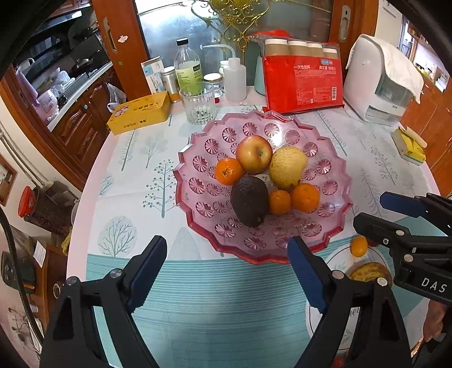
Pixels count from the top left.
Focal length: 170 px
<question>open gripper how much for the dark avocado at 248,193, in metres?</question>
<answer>roughly 0.052 m</answer>
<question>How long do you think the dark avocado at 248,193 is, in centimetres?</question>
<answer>Estimated 7.4 cm.</answer>
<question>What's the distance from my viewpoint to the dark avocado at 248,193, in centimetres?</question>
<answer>About 23.7 cm from the camera.</answer>
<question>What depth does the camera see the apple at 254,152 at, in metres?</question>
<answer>Estimated at 0.272 m.</answer>
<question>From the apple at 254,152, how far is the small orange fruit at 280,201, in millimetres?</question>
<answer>The distance is about 87 mm.</answer>
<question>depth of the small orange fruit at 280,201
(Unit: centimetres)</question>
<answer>It's roughly 24.8 cm from the lens.</answer>
